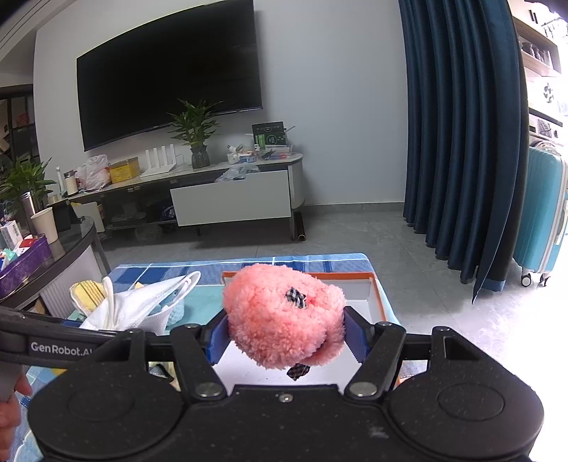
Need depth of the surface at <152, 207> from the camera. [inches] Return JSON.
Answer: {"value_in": 55.2}
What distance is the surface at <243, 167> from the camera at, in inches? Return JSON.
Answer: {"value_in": 47.1}
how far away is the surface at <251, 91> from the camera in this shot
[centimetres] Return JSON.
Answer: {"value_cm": 127.1}
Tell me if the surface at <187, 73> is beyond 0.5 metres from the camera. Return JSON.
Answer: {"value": true}
